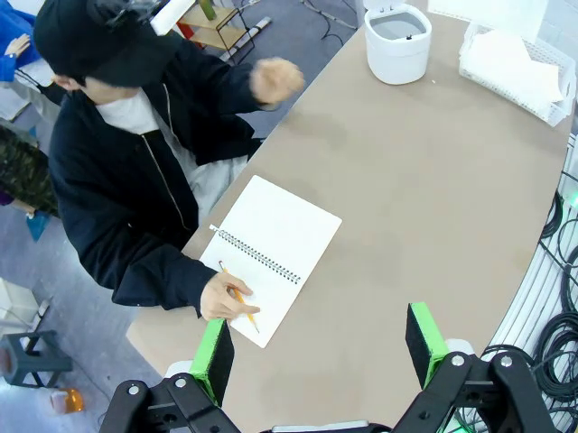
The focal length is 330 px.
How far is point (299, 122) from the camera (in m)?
0.722
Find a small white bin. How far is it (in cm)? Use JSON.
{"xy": [540, 51], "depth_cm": 59.0}
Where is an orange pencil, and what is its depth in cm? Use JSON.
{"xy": [239, 298], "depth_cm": 56.9}
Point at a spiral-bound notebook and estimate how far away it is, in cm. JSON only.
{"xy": [274, 236], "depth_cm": 62.2}
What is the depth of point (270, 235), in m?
0.624
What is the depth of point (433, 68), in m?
0.730
